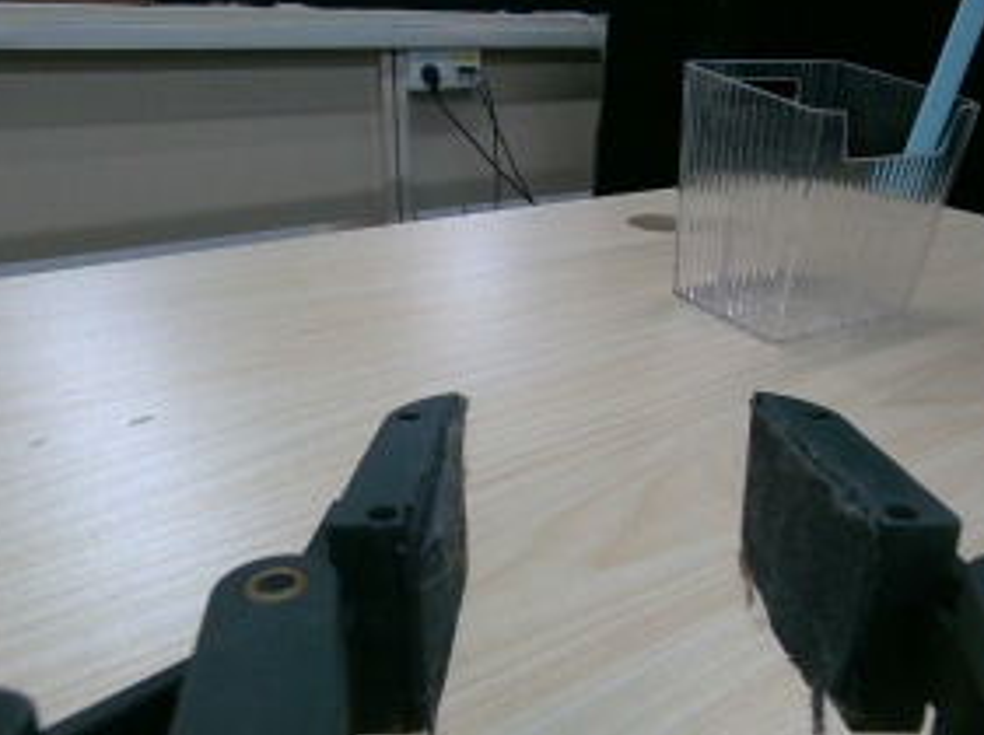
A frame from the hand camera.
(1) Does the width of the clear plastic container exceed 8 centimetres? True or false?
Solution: true
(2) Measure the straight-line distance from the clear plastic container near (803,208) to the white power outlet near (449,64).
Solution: approx 142.3 centimetres
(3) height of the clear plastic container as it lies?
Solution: Its top is 10.8 centimetres up.
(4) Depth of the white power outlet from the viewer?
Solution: I'd estimate 156.5 centimetres.
